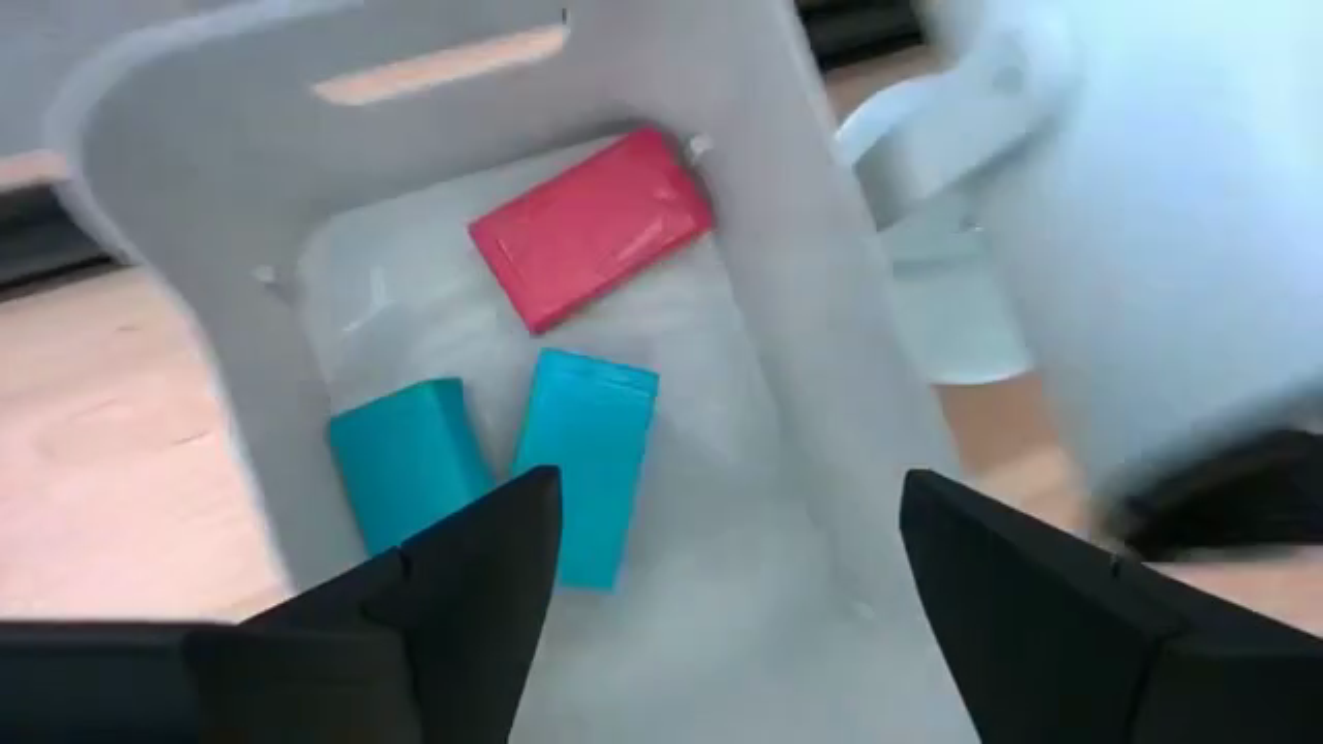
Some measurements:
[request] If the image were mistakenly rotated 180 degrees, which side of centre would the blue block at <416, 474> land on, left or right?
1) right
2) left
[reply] 1) right
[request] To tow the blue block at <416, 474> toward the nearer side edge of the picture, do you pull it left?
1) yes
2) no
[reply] 1) yes
